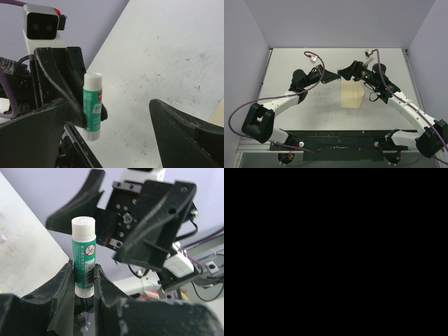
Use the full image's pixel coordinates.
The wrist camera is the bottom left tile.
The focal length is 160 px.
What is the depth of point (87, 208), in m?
0.211
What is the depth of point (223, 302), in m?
2.114
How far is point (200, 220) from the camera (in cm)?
78.3
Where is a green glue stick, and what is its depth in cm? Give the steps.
Location: (84, 258)
Edges: (72, 257), (95, 257)
Apparent span = 95 - 72 = 23 px
Physical span ≈ 1.8 cm
Distance from the camera = focal length * physical span / apparent span = 160 * 1.8 / 23 = 12.5 cm
